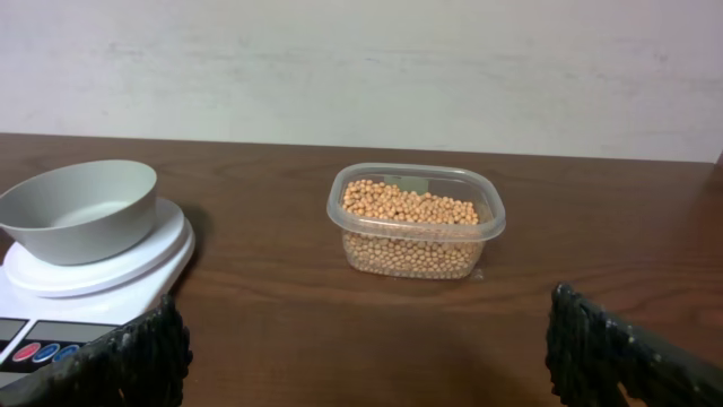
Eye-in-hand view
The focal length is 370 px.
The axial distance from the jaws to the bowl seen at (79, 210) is 25.1 centimeters.
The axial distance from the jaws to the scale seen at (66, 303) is 15.5 centimeters.
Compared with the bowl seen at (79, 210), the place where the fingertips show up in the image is lower.
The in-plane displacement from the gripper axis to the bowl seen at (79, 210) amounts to 27.9 centimeters to the left and 8.7 centimeters down.
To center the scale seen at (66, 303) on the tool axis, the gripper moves 23.3 centimeters to the left and 12.3 centimeters down.
